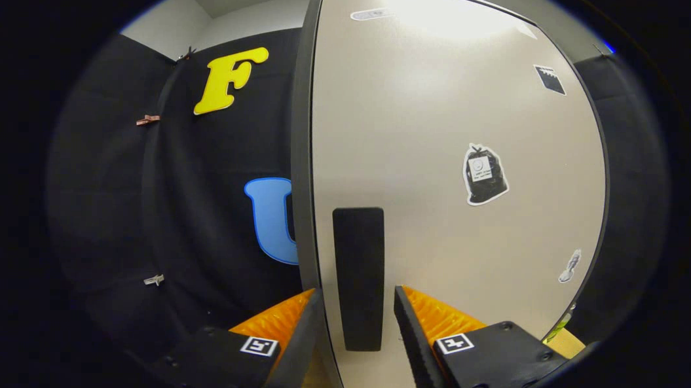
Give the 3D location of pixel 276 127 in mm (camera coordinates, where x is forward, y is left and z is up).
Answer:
(632, 221, 241)

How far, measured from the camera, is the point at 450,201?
0.531 ft

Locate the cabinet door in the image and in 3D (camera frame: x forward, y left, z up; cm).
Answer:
[458,170], at (14.6, -8.5, 2.1)

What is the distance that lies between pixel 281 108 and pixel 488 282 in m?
0.72

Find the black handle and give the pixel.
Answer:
(359, 279)

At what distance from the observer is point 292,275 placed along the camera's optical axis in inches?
23.65

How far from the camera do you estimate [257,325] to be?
80 mm

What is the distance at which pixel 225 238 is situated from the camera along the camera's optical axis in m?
0.59

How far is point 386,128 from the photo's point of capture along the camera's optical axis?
0.491 ft

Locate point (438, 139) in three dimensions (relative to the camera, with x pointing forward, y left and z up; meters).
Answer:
(0.145, -0.069, 0.047)

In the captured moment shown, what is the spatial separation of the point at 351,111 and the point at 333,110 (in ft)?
0.05

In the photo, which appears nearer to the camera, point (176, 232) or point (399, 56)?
point (399, 56)

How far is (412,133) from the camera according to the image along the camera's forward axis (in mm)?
148

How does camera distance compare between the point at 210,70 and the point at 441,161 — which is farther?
the point at 210,70

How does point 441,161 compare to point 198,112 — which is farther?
point 198,112

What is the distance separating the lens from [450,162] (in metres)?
0.15

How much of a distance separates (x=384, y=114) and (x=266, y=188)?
53.1 centimetres

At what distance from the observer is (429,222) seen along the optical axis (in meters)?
0.17

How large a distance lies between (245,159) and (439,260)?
25.03 inches
